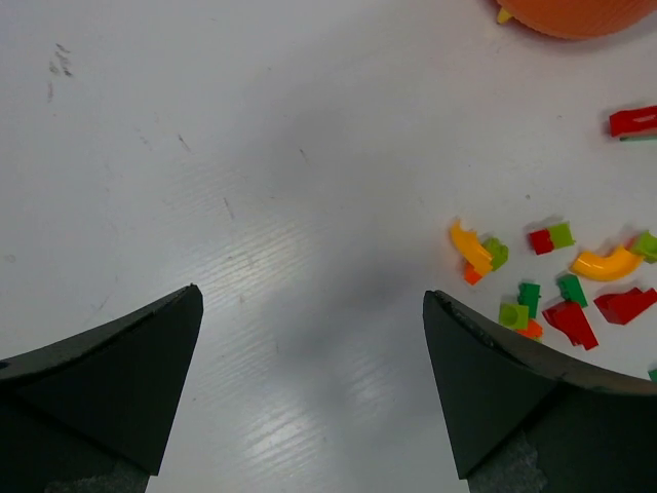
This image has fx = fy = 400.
- the green brick @ (571, 290) left-right offset from the fingertips (centimeters; count right as positive): +17.2
- the orange bowl @ (571, 20) lateral side relative to the gripper: right
- the green brick @ (571, 290) offset from fingertips along pointing direction (centimeters): 7.3
